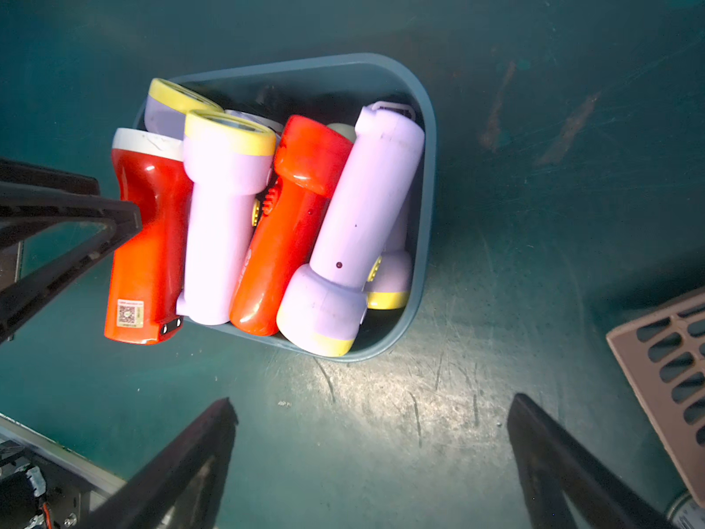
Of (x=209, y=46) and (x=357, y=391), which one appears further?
(x=209, y=46)

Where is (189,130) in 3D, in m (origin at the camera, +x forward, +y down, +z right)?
(0.157, -0.066, -0.086)

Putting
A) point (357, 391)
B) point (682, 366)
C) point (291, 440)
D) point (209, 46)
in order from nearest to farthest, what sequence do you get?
point (682, 366)
point (357, 391)
point (291, 440)
point (209, 46)

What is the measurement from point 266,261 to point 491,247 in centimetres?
14.8

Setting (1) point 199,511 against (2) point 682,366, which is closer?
(1) point 199,511

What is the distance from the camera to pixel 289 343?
0.591ft

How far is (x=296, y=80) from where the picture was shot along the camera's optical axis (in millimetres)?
187

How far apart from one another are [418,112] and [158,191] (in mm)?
156

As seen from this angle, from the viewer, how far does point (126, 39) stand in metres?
0.34

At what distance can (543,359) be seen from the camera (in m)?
0.19

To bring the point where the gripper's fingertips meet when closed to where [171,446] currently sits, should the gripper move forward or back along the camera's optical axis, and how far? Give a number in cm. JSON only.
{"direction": "back", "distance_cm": 2.0}

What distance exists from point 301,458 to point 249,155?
232mm

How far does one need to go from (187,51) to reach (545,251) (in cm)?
37.4

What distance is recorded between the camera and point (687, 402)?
0.504 ft

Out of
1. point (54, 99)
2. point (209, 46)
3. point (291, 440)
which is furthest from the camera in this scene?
point (54, 99)

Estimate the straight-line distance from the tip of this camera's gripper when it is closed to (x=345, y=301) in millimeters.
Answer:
72

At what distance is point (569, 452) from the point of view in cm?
7.0

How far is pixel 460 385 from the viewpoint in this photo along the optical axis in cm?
21.0

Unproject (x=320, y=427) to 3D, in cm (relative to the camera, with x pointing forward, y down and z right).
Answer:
(25.2, 12.7, -2.7)

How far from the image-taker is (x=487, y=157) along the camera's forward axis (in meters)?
0.20

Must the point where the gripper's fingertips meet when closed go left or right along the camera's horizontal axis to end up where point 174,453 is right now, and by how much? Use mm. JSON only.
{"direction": "left", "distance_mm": 51}

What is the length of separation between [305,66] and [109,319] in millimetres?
186

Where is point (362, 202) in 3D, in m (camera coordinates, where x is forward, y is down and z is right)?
(0.152, -0.030, 0.006)

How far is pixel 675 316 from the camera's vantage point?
15.6cm

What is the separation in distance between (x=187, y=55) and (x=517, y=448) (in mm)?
399

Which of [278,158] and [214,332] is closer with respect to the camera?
[278,158]

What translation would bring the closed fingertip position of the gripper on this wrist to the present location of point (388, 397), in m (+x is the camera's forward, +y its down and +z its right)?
(0.134, 0.047, 0.020)
